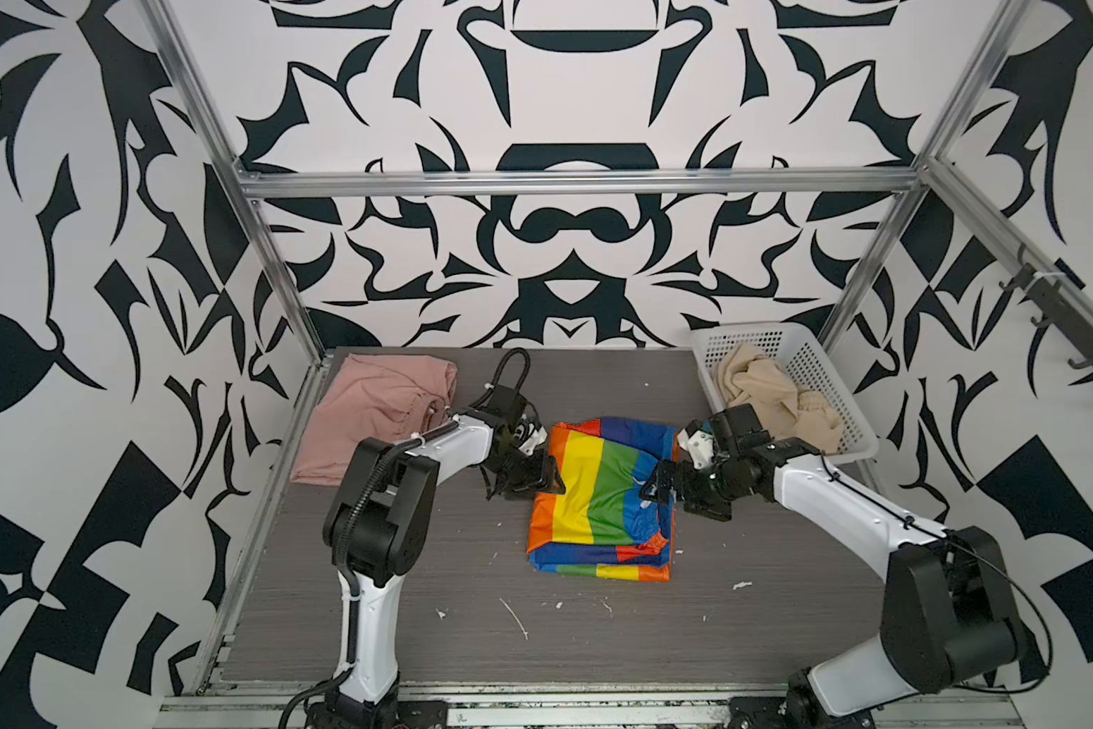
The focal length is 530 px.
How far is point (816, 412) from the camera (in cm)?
103.1
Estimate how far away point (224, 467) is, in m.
0.946
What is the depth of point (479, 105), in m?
0.872
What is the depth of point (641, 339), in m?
1.283
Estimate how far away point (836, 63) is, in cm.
83.9
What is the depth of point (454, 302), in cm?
119.0
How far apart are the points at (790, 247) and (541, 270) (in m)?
0.514
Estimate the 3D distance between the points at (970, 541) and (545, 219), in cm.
83.6
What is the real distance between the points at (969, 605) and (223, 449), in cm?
106.6
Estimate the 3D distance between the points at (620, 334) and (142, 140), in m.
0.917
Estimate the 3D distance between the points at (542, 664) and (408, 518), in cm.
40.9
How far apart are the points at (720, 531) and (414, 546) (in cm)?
59.1
